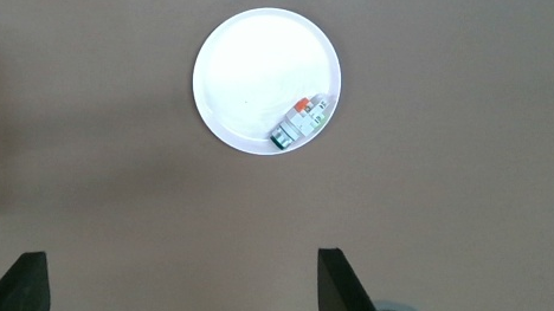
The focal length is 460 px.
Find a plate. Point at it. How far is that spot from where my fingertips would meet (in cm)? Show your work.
Where the fingertips would meet: pixel (183, 258), depth: about 16.4 cm
Plate: pixel (266, 59), depth: about 58.2 cm
Ahead = object depth - fingertip depth = 58.2 - 16.4 = 41.8 cm
Right of the fingertips: about 7.8 cm
Down from the fingertips: about -10.0 cm
Distance = sqrt(ahead^2 + right^2 + down^2) = sqrt(41.8^2 + 7.8^2 + (-10.0)^2) = 43.7 cm
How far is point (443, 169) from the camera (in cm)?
60.3
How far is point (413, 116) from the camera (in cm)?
59.4
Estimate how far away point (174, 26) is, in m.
0.581
